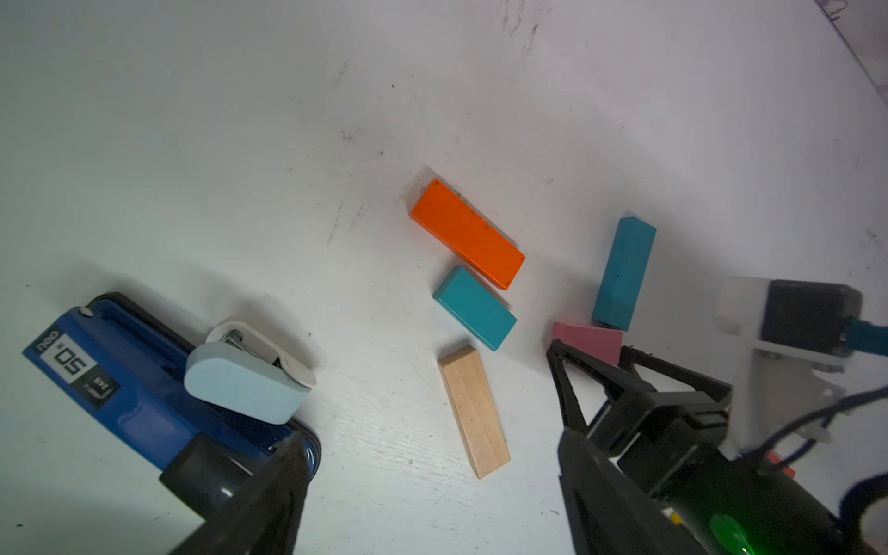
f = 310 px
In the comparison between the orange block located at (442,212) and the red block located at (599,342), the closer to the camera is the orange block.
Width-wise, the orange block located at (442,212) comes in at 3.0 cm.
